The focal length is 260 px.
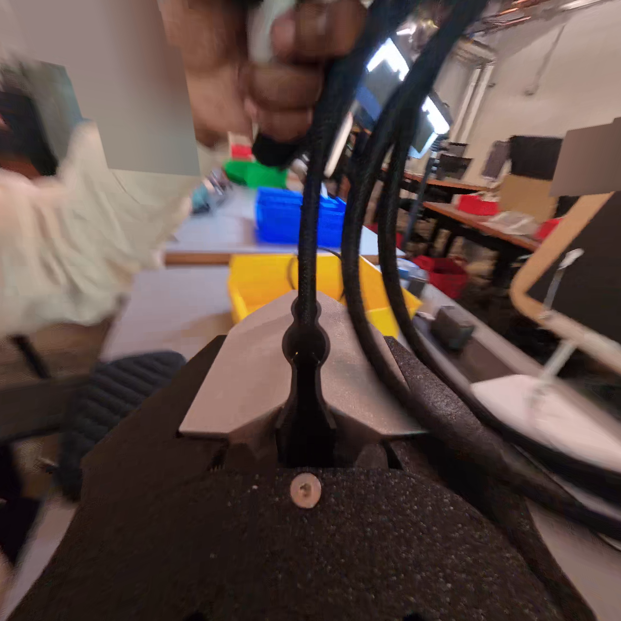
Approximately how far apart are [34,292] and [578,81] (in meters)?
5.79

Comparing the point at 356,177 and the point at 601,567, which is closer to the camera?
the point at 356,177

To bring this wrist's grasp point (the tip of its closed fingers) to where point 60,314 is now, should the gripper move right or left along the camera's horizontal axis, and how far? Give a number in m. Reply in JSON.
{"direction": "left", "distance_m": 0.268}

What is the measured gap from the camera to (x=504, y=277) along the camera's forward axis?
163.2 centimetres

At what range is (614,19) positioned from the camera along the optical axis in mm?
3122

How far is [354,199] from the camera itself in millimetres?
85

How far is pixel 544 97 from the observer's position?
3.79 metres

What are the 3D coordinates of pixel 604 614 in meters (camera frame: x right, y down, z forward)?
(0.261, 0.270, 0.231)

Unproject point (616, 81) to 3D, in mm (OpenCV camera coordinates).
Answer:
(3676, -2758, 3132)

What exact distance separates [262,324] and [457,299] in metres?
2.58

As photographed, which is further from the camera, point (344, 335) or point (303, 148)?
point (303, 148)

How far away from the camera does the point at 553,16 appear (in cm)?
357.2

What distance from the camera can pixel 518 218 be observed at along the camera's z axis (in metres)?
1.66

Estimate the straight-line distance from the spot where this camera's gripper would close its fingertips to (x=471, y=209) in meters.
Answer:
2.30

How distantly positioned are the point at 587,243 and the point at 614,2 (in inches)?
220.32

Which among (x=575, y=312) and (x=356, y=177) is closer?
(x=356, y=177)

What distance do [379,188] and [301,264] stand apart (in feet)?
10.84

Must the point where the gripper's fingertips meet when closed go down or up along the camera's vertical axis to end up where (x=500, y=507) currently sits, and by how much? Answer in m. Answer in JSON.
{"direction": "down", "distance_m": 0.047}

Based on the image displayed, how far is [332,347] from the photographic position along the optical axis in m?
0.09

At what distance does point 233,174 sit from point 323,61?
143.3cm

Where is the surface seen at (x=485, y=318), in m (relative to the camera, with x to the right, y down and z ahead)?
(1.387, 0.063, 2.067)

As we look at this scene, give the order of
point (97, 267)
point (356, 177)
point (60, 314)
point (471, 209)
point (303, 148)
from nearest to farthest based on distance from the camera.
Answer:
point (356, 177) < point (303, 148) < point (97, 267) < point (60, 314) < point (471, 209)

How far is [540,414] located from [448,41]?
521 mm

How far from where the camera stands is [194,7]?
12.4 cm

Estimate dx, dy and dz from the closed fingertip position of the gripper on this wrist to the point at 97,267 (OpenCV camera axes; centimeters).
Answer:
(-20.8, -3.4, 11.3)

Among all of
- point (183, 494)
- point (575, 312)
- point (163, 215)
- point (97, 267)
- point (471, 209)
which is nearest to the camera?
point (183, 494)

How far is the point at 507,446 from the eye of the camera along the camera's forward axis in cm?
34.3
